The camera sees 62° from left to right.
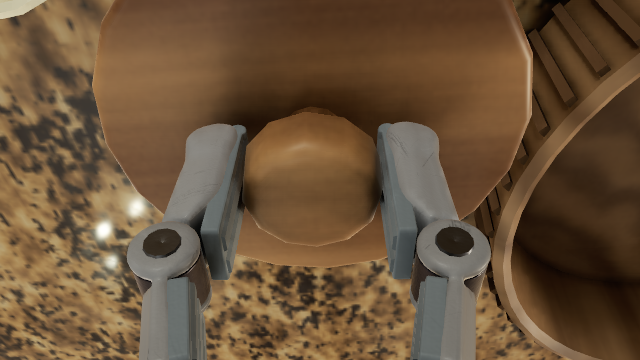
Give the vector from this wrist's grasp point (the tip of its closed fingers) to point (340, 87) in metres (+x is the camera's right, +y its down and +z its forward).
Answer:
(0.007, -0.021, 0.004)

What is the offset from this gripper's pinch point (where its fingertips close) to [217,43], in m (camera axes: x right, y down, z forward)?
(-0.021, -0.030, -0.003)

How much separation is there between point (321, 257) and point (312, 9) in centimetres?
7.9

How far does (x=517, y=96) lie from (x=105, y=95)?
97mm

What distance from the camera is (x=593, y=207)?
1.102 ft

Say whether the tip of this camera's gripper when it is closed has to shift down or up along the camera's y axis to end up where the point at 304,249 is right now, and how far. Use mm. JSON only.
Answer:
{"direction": "down", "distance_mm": 21}

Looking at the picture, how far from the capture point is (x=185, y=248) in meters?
0.094

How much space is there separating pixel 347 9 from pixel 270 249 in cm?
7.8

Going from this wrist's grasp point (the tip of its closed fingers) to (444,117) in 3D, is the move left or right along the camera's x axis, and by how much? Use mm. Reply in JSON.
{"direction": "right", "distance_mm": 32}

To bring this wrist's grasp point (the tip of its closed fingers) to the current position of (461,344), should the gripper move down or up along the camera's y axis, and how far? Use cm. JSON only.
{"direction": "down", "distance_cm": 2.5}

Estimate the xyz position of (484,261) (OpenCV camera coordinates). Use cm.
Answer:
(2.8, 1.4, 9.1)

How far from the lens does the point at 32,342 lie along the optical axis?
1.526 ft

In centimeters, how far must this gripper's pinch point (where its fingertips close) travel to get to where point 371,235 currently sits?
4.4

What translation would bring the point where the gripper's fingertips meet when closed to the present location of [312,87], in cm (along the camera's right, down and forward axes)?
(0.0, -2.1, 0.4)

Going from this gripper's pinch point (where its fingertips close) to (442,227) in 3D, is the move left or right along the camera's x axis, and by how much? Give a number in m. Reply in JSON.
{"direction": "right", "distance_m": 0.024}

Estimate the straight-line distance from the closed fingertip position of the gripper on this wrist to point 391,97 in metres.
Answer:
0.027

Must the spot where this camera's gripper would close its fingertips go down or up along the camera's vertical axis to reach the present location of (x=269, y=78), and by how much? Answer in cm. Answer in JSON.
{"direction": "up", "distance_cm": 2.3}

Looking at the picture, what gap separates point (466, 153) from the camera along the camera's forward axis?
0.448ft

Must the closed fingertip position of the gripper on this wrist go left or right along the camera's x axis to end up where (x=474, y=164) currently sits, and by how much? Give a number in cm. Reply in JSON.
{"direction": "right", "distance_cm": 4.2}

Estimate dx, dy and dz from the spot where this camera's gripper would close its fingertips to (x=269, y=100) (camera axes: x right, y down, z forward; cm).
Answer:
(-1.0, -1.8, 0.6)
